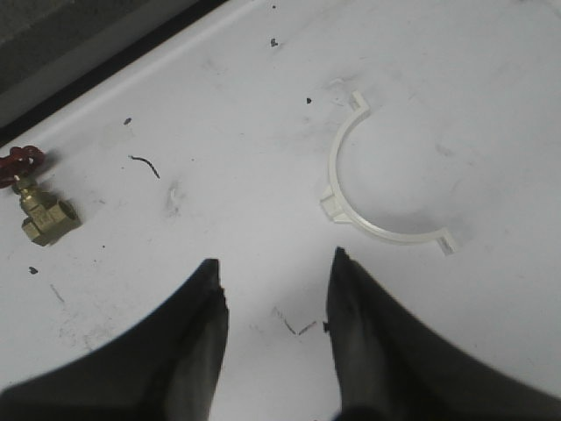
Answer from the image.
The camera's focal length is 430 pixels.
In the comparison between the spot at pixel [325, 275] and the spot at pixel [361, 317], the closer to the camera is the spot at pixel [361, 317].
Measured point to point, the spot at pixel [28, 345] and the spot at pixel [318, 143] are 28.3 centimeters apart.
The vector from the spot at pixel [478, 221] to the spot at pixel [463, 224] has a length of 1.1 centimeters.
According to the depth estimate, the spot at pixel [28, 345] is 34.3 centimeters from the camera.
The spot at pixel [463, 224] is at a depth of 33.4 centimeters.
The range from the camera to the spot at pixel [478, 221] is 33.3 centimeters.
